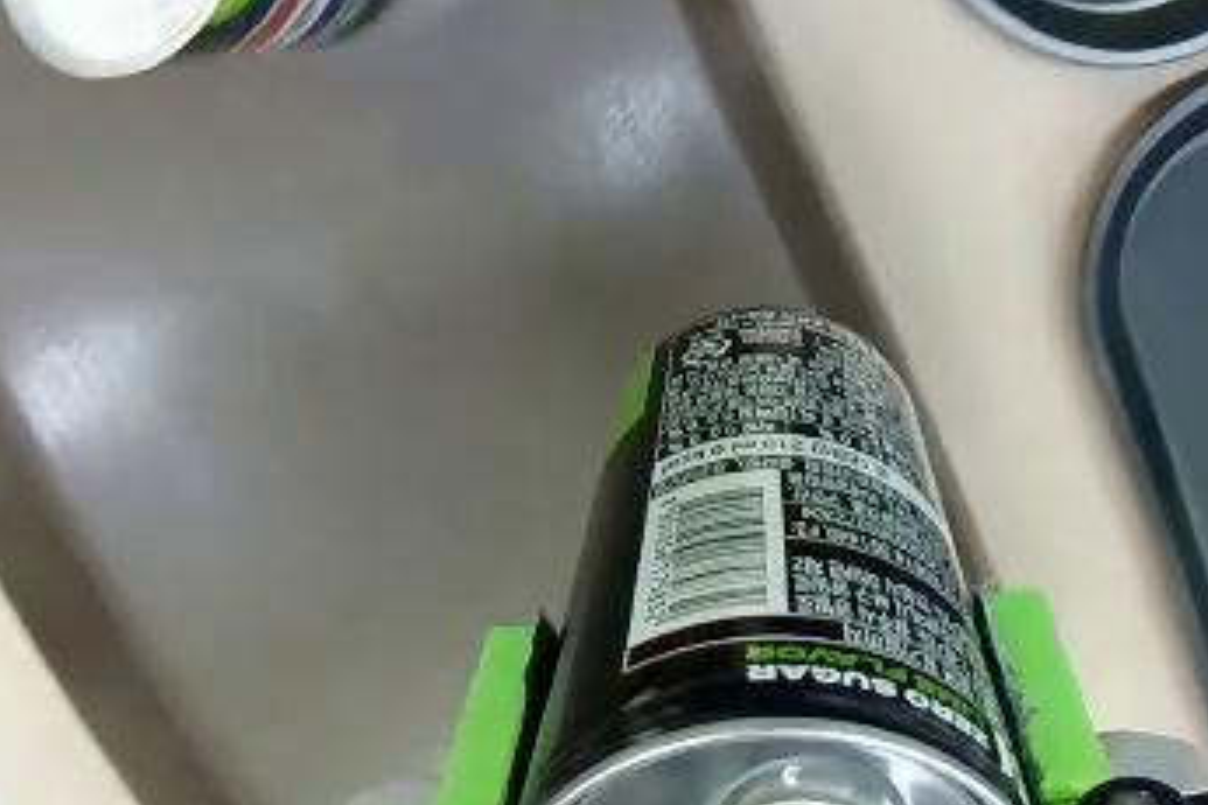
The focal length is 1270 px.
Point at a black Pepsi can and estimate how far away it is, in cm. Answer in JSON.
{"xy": [772, 523], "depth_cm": 13.7}
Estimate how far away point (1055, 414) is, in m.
0.35
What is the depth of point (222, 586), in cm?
37.8
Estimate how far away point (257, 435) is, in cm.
36.3
